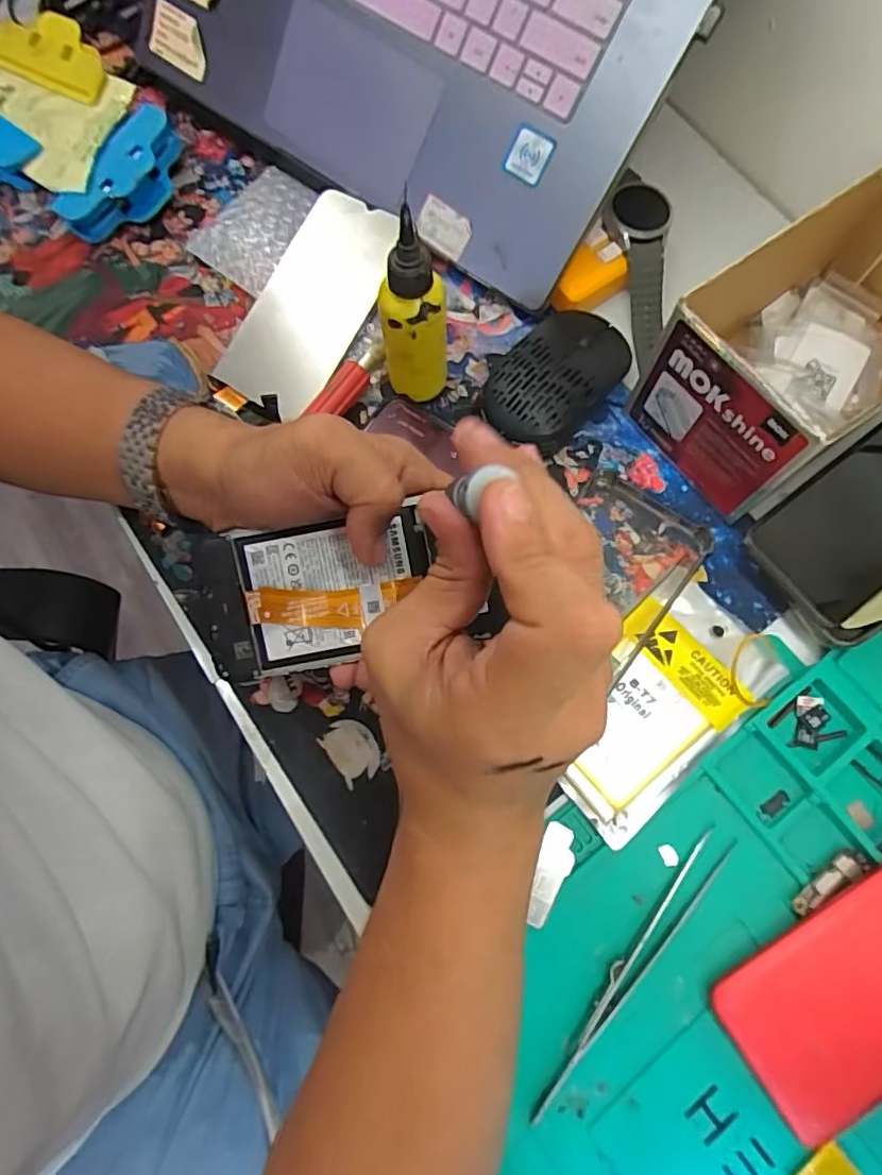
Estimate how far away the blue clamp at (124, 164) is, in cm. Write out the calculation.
Edges: (170, 121), (71, 231)
Actual span parallel to the image plane ≈ 10.2 cm
Apparent span = √((170 - 71)² + (231 - 121)²) = 148 px
Focal length ≈ 600 px
Depth = focal length × actual span / apparent span = 600 × 10.2 / 148 = 41.4 cm
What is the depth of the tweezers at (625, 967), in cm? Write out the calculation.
Edges: (725, 849), (537, 1122)
Actual span parallel to the image plane ≈ 15.8 cm
Apparent span = √((725 - 537)² + (1122 - 849)²) = 331 px
Depth = focal length × actual span / apparent span = 600 × 15.8 / 331 = 28.6 cm
